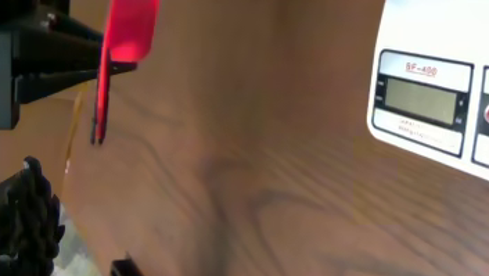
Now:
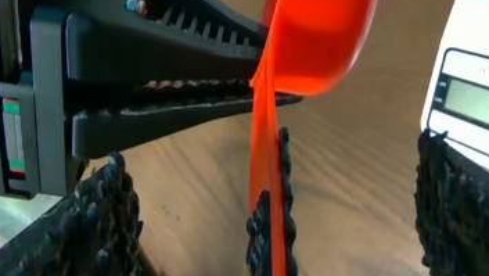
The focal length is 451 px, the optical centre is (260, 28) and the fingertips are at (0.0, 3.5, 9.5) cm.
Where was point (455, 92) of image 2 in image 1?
[391, 89]
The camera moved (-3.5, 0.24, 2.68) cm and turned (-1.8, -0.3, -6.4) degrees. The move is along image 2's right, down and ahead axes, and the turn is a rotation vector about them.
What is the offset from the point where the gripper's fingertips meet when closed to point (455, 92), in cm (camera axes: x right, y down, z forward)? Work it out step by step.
Same point in image 1: (391, 89)
Lens distortion: small
Without the rotation = (391, 89) rotated by (1.8, 0.3, 6.4) degrees = (386, 89)
Disparity in x = 386 − 455 = -69 px
Pixels from centre = 386 − 260 = 126 px
Depth = (focal length × move right − pixels from centre × move ahead) / disparity = (451 × (-3.5) − 126 × 2.68) / (-69) = (-1578.5 − 337.68) / (-69) = -1916.18 / (-69) = 27.8 cm
Right of the camera = (x − centre x) × depth / focal length = (455 − 260) × 27.8 / 451 = 12.0 cm
Down from the camera = (y − centre y) × depth / focal length = (92 − 28) × 27.8 / 451 = 3.9 cm
Offset = (right, down, depth) − fingertips = (12.0, 3.9, 27.8) − (0.0, 3.5, 9.5) = (12.0, 0.4, 18.3) cm
Between the fingers? no
